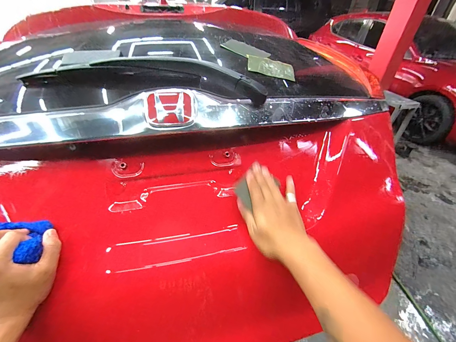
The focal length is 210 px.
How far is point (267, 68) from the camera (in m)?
0.524
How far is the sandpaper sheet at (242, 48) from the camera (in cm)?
55.2
